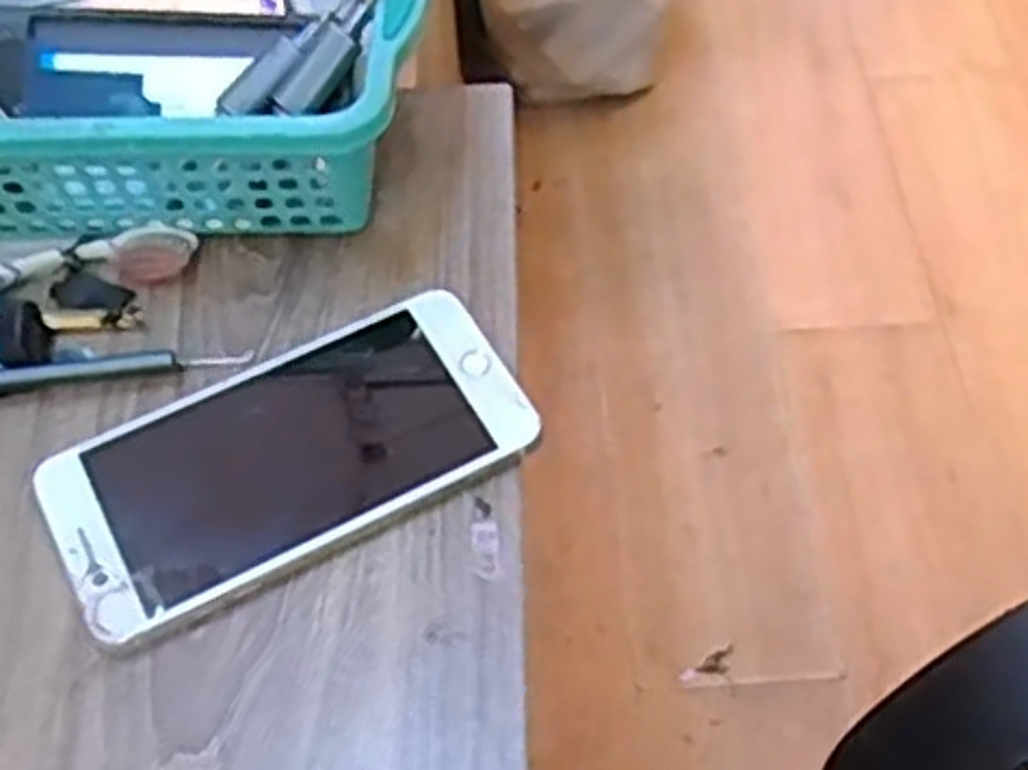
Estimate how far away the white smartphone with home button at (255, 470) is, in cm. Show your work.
Edge pixels: (62, 569), (513, 370)
True size ≈ 16.4 cm
Size in pixels = √((513 - 62)² + (569 - 370)²) = 493 px
Focal length ≈ 1260 px
Distance = focal length × true size / size in pixels = 1260 × 16.4 / 493 = 41.9 cm
